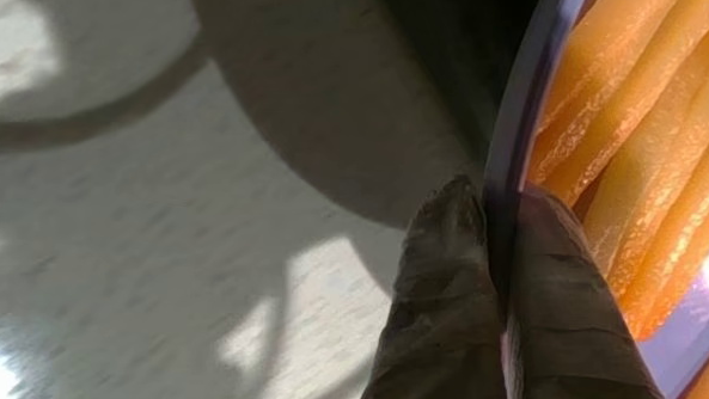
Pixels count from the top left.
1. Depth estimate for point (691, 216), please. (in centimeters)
17.0 centimetres
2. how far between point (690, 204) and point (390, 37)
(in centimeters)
9.8 centimetres
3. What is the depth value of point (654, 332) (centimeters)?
18.2 centimetres
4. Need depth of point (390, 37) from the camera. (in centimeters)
22.5 centimetres
